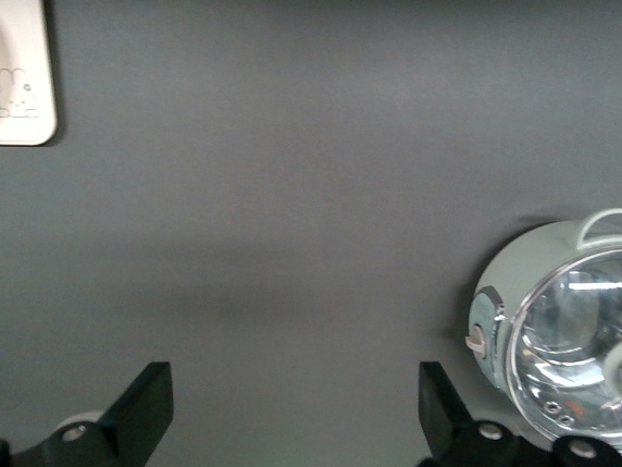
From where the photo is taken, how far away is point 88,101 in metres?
0.553

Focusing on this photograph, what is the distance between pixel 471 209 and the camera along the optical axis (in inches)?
21.56

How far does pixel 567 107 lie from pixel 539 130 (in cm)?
4.1

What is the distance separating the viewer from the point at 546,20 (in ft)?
1.606

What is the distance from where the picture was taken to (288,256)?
0.581 metres

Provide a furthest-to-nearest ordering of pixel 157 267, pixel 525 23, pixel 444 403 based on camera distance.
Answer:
pixel 157 267, pixel 525 23, pixel 444 403

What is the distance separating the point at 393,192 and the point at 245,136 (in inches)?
8.11

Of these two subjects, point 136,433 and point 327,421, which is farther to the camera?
point 327,421

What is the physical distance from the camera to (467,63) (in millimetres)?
507

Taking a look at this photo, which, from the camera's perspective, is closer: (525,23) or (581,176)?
(525,23)

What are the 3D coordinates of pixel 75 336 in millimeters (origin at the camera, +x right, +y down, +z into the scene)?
(-354, 155, 633)

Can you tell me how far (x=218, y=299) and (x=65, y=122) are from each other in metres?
0.316

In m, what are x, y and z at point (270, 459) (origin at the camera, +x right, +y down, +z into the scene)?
(-0.064, 0.354, 0.659)

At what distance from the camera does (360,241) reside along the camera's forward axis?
569 mm

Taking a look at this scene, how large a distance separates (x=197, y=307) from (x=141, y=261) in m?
0.102

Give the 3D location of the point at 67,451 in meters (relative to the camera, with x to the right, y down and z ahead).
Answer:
(-0.057, 0.052, 0.100)

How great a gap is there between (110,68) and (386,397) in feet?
1.947

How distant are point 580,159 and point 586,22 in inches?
6.34

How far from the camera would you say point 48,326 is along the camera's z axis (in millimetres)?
632

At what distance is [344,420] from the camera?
63.4 centimetres

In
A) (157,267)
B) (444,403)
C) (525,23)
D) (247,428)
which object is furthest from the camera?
(247,428)

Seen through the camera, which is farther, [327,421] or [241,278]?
[327,421]

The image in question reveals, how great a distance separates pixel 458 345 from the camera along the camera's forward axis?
59.3 cm
